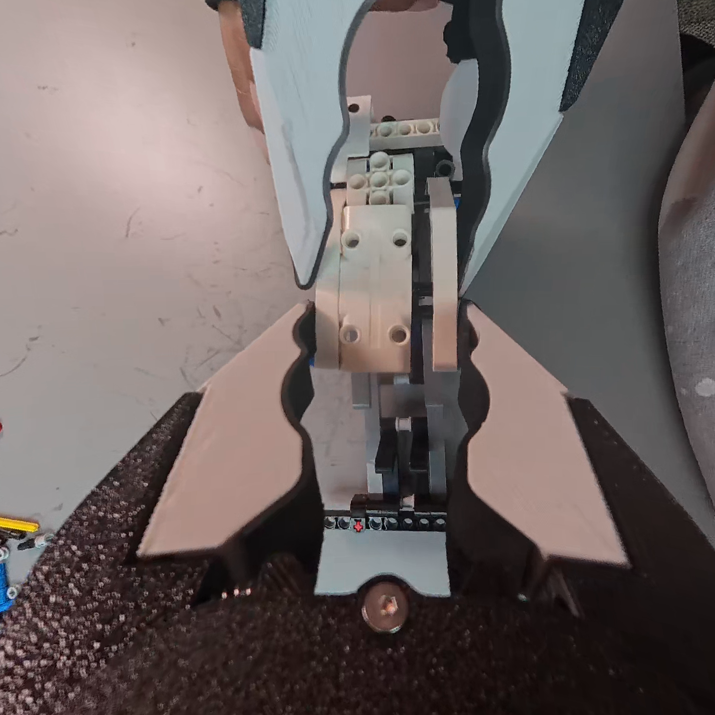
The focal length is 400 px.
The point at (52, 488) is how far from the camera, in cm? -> About 27.6 cm.
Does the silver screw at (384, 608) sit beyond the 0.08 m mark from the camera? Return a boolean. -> false
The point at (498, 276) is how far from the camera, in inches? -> About 8.2 in.
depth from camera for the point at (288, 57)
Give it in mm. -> The depth is 95 mm.
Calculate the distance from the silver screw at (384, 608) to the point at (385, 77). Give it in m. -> I'd say 0.260 m.
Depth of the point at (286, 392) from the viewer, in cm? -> Roughly 9.6 cm.
